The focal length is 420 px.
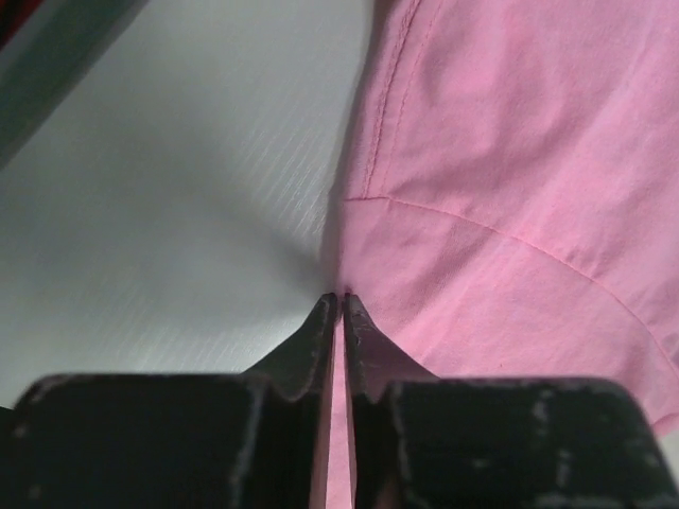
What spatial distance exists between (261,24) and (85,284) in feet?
0.31

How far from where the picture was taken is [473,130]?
0.14m

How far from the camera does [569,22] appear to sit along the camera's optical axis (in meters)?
0.13

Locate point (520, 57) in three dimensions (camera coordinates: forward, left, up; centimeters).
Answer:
(13.4, -6.1, 6.5)

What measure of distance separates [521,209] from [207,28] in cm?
11.8

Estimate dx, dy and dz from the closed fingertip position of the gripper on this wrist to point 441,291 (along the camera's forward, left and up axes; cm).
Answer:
(0.2, -4.1, 0.3)

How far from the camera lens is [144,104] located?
114 mm

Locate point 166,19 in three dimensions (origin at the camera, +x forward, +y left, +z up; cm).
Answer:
(10.7, 4.6, 6.2)

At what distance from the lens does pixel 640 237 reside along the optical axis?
0.17 metres

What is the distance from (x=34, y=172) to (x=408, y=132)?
111 mm

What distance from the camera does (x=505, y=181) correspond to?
14.3 cm

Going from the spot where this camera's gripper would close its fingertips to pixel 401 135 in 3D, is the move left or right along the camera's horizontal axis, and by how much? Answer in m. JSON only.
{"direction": "right", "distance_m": 0.023}

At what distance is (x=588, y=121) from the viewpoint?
144 mm

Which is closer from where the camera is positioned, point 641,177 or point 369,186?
point 369,186

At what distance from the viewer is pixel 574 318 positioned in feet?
0.57

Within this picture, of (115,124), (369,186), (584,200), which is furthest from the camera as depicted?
(584,200)

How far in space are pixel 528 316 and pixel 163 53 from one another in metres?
0.16

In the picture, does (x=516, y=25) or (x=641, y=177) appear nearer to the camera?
(x=516, y=25)

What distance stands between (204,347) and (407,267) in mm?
75

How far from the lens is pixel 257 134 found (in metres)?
0.12

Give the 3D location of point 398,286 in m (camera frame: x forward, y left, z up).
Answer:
(0.147, -0.022, -0.012)

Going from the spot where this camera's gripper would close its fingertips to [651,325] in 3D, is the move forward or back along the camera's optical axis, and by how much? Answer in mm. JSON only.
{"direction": "forward", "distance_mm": 36}

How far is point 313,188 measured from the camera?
132 millimetres

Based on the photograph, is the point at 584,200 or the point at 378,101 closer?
the point at 378,101

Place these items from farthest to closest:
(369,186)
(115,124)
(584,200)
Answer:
(584,200), (369,186), (115,124)

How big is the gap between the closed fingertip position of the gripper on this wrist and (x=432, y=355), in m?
0.05

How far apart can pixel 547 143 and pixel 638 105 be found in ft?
0.13
